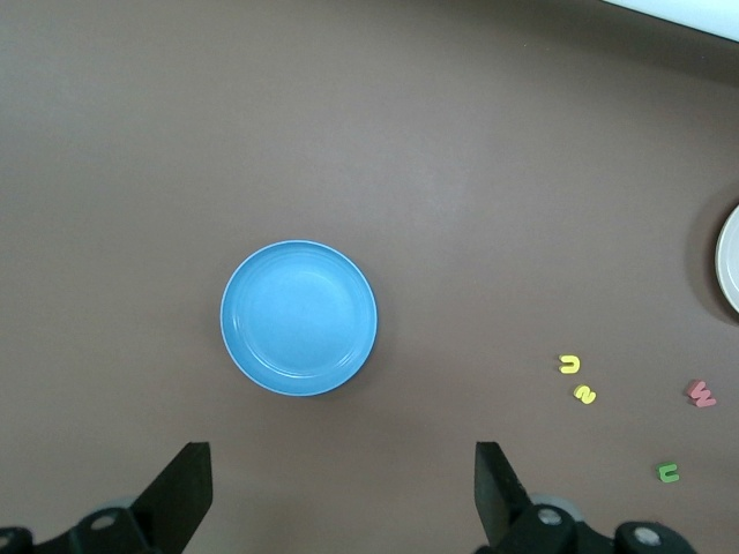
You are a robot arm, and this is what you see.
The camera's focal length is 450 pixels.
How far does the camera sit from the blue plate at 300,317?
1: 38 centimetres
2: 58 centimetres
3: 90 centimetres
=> 2
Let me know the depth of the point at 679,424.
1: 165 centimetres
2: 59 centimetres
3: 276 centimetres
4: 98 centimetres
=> 2
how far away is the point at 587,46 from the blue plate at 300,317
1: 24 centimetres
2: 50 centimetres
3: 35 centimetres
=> 2
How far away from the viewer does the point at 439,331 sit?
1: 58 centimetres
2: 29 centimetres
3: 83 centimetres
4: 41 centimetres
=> 1
